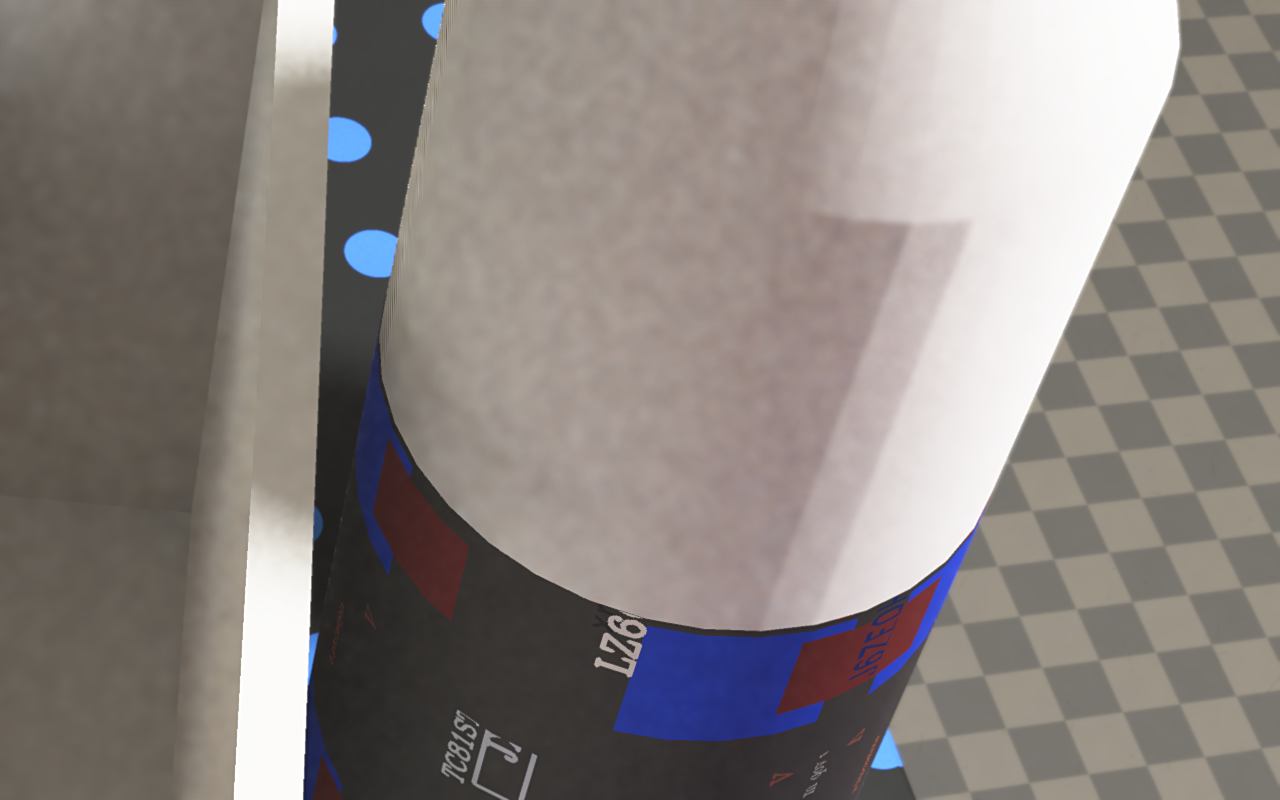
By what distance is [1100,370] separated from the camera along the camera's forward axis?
1.728 m

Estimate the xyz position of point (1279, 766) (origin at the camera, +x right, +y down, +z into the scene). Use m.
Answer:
(0.318, 0.182, 1.573)

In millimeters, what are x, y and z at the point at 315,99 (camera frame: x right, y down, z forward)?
(-45, -42, 437)

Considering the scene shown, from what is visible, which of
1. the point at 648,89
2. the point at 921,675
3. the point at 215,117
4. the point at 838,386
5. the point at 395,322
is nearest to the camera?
the point at 648,89

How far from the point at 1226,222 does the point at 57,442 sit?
1327mm

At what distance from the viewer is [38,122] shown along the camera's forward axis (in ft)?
1.702

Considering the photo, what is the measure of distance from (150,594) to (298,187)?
176 millimetres

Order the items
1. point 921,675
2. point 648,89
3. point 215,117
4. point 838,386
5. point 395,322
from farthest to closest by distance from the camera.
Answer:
point 921,675 → point 215,117 → point 395,322 → point 838,386 → point 648,89

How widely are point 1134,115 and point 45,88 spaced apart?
0.212m

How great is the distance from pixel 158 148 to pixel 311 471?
0.475 feet

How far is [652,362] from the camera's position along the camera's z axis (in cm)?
37.5

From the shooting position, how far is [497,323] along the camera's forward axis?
0.387m

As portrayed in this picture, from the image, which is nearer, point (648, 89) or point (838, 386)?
point (648, 89)

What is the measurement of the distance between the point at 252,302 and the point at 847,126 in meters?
0.118

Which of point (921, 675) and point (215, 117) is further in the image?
point (921, 675)

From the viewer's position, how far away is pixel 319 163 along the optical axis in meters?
0.429

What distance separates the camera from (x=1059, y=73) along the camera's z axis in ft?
1.166

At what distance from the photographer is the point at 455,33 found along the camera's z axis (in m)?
0.378

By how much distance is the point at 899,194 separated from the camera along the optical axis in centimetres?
35.2

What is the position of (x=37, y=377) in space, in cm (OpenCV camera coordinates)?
(-10.8, -0.4, 56.7)

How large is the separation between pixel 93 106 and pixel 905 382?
0.624 ft

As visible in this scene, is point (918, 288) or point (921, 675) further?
point (921, 675)

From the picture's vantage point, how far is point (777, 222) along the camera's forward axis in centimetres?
35.3
